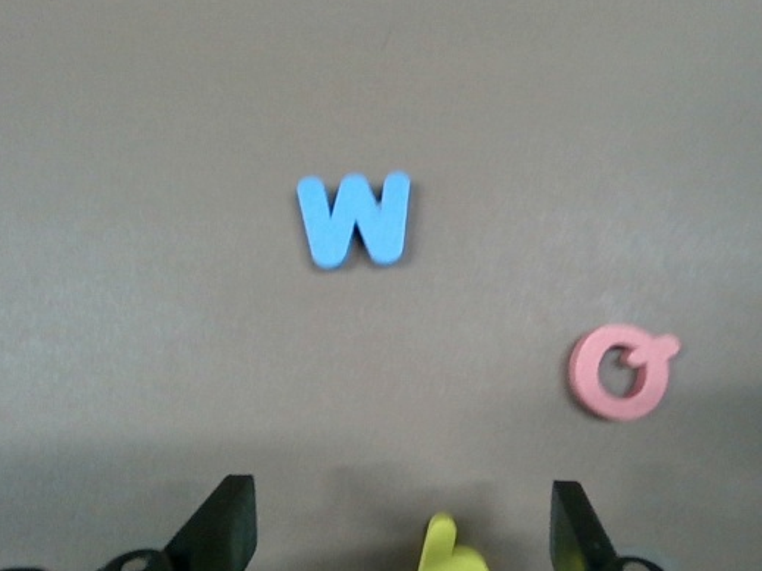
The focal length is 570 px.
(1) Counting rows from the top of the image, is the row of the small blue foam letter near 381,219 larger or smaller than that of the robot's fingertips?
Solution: Smaller.
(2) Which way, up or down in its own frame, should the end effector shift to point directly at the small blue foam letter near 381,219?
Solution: Up.
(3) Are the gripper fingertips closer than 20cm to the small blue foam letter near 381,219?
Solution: Yes.
